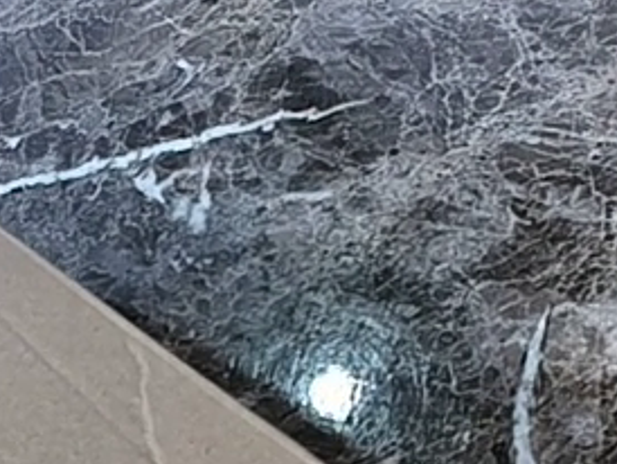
Tell me the distance from the camera to the spot at (248, 23). (Unit: m) Roughly is fine. Reply in plain English.
=> The camera is separated from the spot at (248, 23) by 0.30 metres.
0.63 metres — is the spot at (246, 152) closer than that to the camera? Reply YES or NO.
=> YES
Compute the depth of the spot at (600, 77) in camera coordinates. (Unit: m) Roughly is fine. Reply in plain English.
=> The z-distance from the camera to the spot at (600, 77) is 0.22 metres.
Tell me the distance from the viewpoint to the spot at (255, 170). (Unit: m) Roughly is fine. Reply in plain English.
=> As far as I can tell, the spot at (255, 170) is 0.26 metres from the camera.
What's the distance from my viewpoint to the spot at (199, 318) in m? Roughly is fine. Reply in plain English.
=> The spot at (199, 318) lies at roughly 0.25 metres from the camera.
The spot at (255, 170) is how far from the spot at (248, 23) in m? Roughly is fine. Reply in plain English.
=> The distance separating the spot at (248, 23) and the spot at (255, 170) is roughly 0.07 metres.
